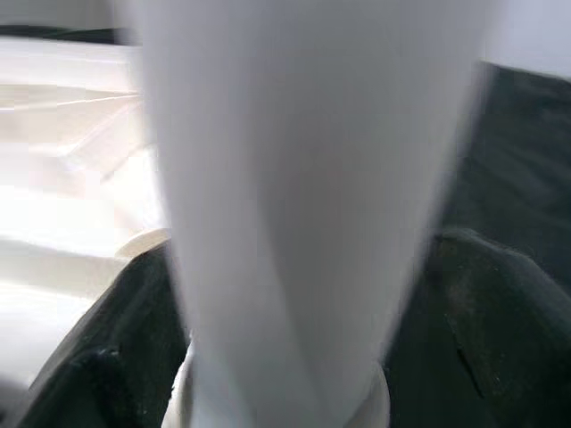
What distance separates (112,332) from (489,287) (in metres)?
0.070

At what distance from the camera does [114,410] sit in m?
0.061

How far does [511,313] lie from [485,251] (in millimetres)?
17

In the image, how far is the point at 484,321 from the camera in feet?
0.222

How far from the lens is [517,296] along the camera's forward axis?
6.7cm

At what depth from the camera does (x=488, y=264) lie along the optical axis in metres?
0.076

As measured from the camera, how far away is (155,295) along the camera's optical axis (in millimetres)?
67

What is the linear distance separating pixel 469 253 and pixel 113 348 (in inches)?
2.80

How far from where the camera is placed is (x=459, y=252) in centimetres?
7.7

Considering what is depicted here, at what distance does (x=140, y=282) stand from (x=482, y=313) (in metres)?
0.065

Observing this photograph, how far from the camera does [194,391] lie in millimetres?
75

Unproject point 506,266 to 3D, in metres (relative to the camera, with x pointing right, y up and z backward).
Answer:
(0.047, -0.012, -0.076)

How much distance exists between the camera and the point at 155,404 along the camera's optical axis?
0.218 ft

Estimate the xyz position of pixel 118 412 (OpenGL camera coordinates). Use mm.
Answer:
(-28, -34, -61)

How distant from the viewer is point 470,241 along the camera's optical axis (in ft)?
0.276

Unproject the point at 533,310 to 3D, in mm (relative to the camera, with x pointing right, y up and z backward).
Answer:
(43, -18, -63)
